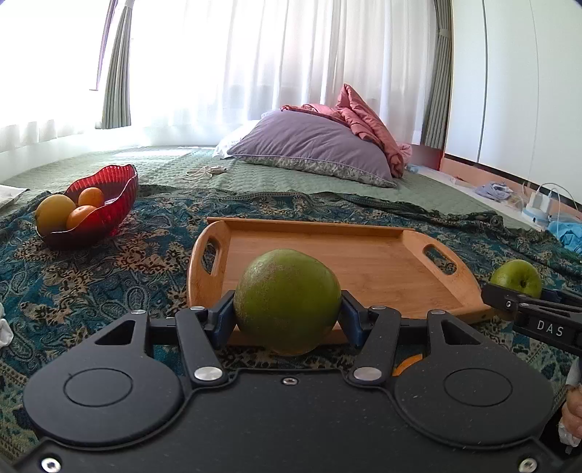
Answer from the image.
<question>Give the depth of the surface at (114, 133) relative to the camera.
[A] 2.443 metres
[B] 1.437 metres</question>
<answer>B</answer>
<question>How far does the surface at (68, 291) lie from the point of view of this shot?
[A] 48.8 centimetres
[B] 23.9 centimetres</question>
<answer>B</answer>
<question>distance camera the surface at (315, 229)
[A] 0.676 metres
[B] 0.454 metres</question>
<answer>B</answer>
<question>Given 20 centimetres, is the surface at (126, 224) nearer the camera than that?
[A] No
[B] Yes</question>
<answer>A</answer>
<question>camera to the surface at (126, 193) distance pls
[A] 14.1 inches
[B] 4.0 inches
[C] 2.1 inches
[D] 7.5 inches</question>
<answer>A</answer>
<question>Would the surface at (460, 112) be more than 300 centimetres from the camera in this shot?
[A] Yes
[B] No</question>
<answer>B</answer>
